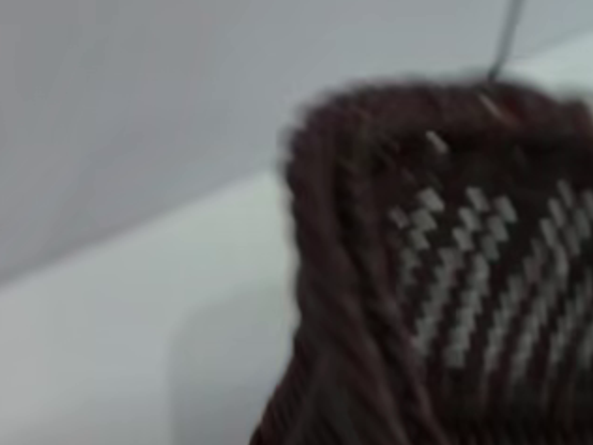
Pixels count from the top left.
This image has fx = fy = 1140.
**Depth estimate for the surface at column 207, row 308, please.**
Roughly 44.4 centimetres

**How far back from the lens is the surface at column 40, row 136?**
Roughly 38.7 centimetres

**Give me the range from the camera to the surface at column 387, row 61.**
Roughly 46.7 centimetres

